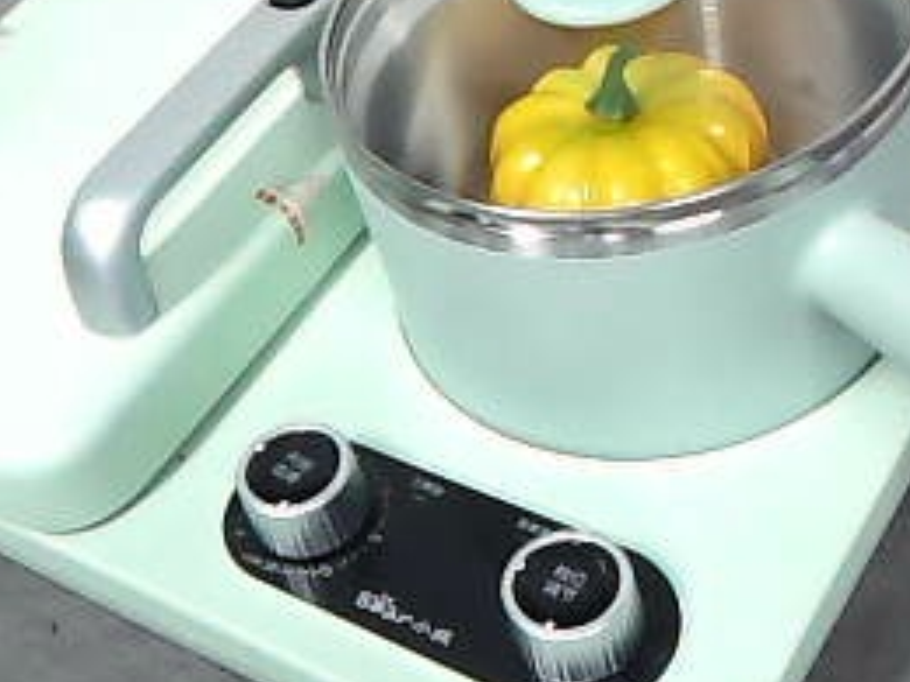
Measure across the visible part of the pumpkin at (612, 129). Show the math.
Physical size: about 7.8 cm
Endpoints: (491, 129), (768, 129)
Size in the image = 768 - 491 = 277 px
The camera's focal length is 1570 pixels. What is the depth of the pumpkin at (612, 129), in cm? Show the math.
Distance from the camera = focal length * physical size / size in the image = 1570 * 7.8 / 277 = 44.2 cm
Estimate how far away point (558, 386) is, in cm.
40.9
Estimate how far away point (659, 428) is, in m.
0.414
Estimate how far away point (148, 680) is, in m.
0.480
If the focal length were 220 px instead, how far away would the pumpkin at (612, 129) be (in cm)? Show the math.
Distance from the camera = focal length * physical size / size in the image = 220 * 7.8 / 277 = 6.2 cm
